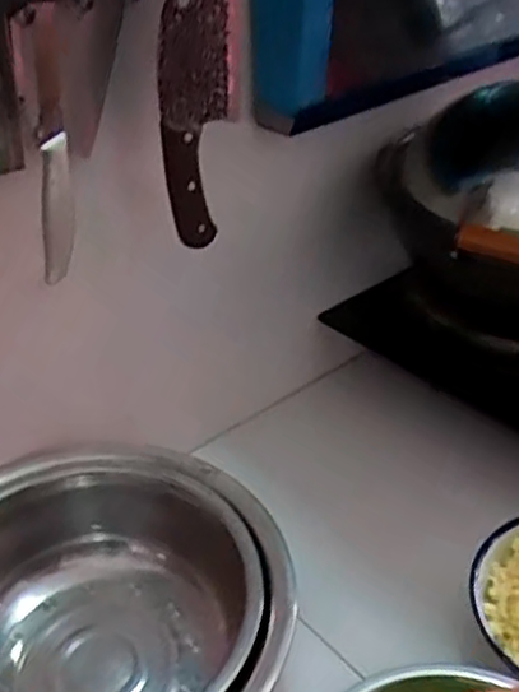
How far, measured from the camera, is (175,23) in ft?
1.94

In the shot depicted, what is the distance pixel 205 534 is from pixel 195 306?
1.030 feet

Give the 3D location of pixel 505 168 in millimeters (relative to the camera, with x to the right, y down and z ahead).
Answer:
(224, -161, 753)

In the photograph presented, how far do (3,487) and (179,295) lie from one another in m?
0.33

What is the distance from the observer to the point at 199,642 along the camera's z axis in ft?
2.24

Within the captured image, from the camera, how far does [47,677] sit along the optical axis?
64.4 cm

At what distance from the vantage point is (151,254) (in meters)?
0.86

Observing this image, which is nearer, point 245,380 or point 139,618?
point 139,618

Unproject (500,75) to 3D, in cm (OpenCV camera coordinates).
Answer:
(24.8, -27.9, 85.5)

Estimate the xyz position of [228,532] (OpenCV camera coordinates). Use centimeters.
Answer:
(-2.6, 15.8, 67.4)

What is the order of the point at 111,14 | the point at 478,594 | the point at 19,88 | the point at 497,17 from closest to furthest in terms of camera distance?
the point at 19,88
the point at 111,14
the point at 478,594
the point at 497,17

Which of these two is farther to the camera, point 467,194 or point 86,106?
point 467,194

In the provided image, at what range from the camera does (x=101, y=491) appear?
713 mm

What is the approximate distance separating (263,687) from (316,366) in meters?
0.48

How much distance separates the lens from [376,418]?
0.91 metres

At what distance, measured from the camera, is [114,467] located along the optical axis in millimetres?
715

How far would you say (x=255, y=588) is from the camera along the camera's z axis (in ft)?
2.05

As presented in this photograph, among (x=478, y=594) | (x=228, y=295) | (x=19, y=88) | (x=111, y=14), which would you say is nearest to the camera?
(x=19, y=88)

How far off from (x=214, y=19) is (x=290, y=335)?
1.375 ft

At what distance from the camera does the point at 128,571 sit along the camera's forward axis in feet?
2.39

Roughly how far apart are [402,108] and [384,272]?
24.4 centimetres

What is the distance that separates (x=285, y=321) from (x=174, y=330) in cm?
13.1
